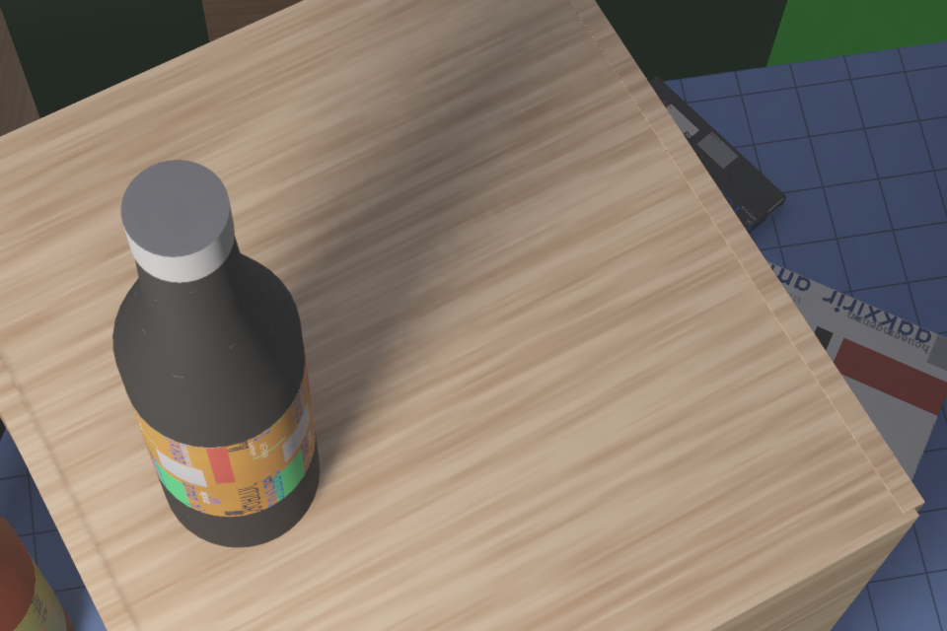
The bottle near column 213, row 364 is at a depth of 24.1 in.
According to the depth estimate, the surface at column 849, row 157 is 56.1 in from the camera.
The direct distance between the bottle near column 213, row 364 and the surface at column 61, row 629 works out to 25.8 in.
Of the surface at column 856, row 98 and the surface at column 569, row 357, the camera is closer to the surface at column 569, row 357.
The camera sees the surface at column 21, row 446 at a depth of 30.4 in.
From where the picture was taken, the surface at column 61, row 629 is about 48.1 in away.
